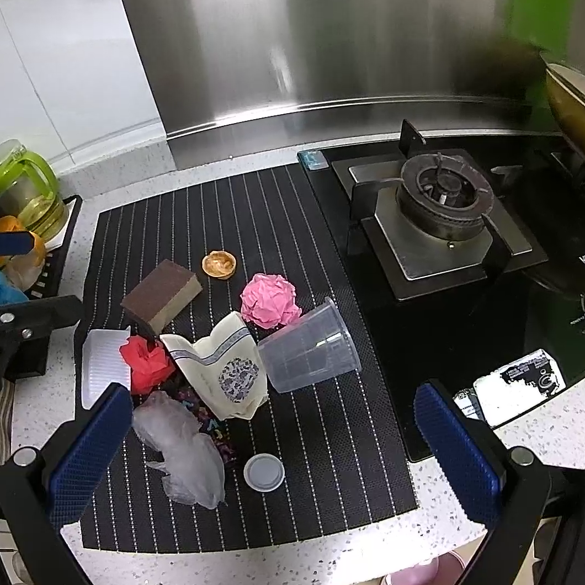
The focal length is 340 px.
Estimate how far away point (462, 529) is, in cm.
19.6
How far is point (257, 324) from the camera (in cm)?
30.4
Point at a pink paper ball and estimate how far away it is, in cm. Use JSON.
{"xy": [269, 301], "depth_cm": 29.3}
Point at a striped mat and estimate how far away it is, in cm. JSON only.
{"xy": [315, 462], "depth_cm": 24.9}
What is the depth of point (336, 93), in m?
0.421
